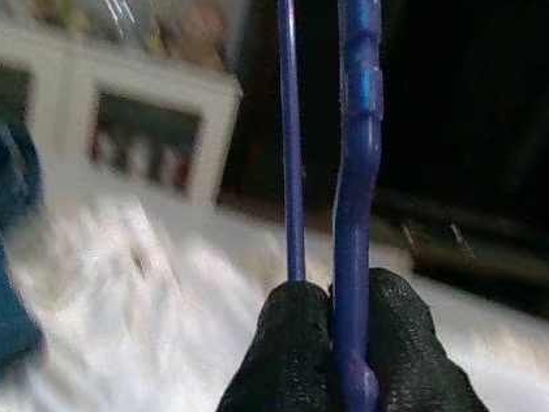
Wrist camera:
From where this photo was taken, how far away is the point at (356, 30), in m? 0.082 metres
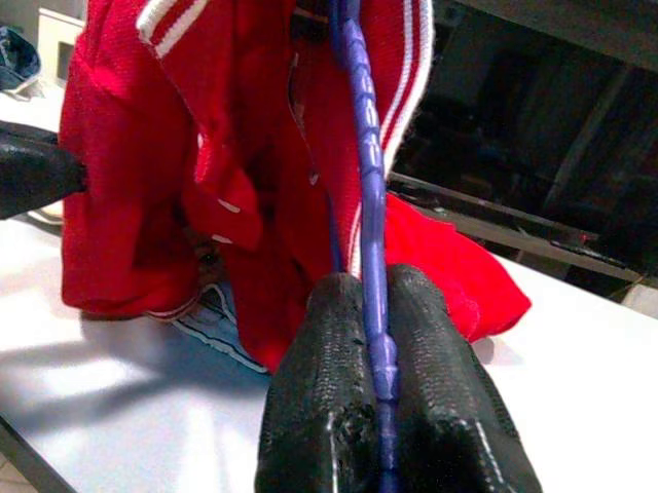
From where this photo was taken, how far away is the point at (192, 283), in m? 0.260 metres
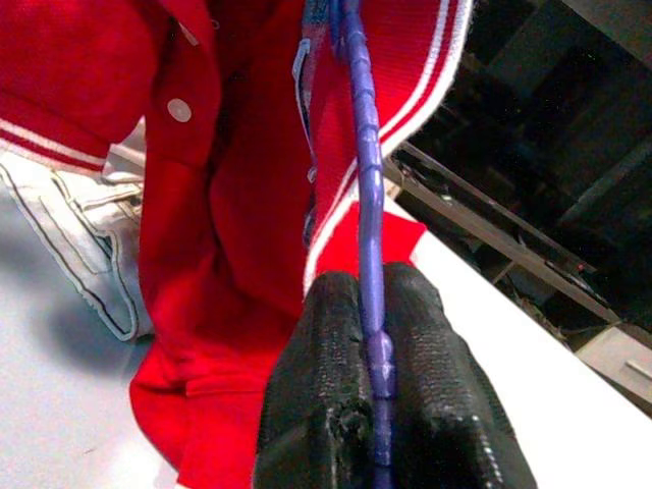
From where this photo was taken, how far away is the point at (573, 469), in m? 0.368 metres
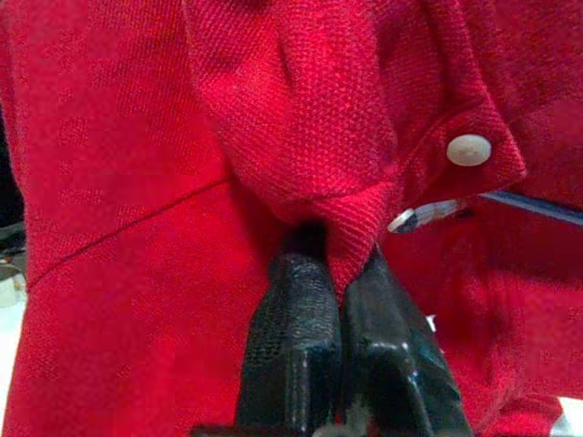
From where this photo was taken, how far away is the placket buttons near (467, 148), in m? 0.083 metres
